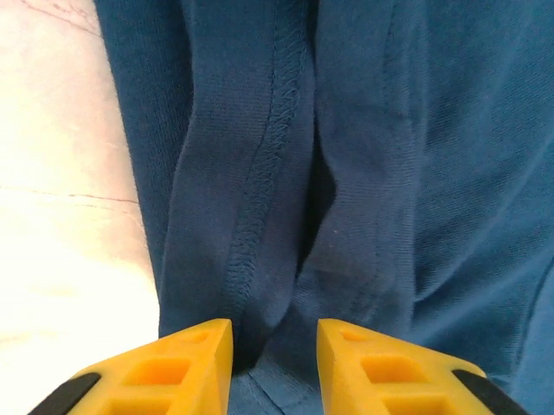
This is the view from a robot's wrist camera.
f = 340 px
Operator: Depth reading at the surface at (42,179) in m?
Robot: 0.086
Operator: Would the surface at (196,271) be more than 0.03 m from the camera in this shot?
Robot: Yes.
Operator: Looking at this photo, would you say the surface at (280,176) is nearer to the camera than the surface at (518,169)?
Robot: Yes.
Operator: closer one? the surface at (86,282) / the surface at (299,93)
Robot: surface at (299,93)
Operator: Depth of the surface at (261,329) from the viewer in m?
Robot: 0.086
